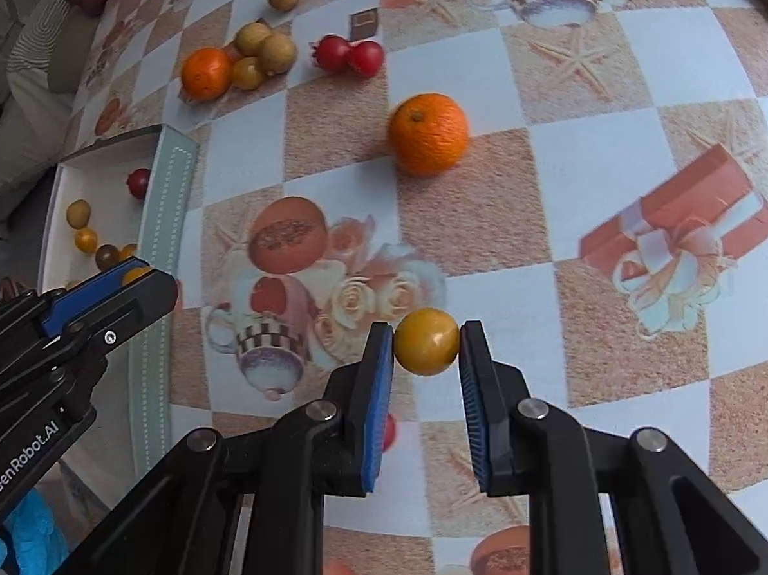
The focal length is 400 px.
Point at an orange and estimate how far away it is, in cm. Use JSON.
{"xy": [429, 141], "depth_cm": 15.8}
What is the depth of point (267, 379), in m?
0.187
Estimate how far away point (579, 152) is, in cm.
16.5
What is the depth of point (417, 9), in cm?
20.6
